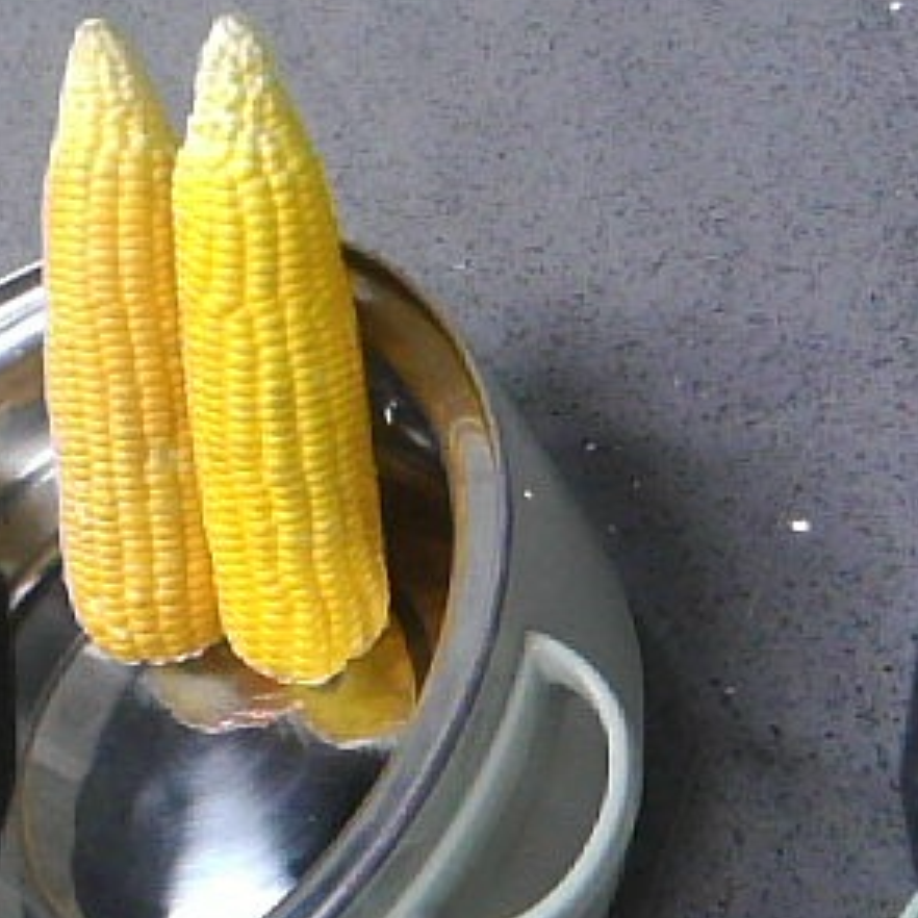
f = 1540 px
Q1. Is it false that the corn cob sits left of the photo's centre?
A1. No

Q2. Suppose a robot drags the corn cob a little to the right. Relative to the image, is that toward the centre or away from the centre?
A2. Toward the centre

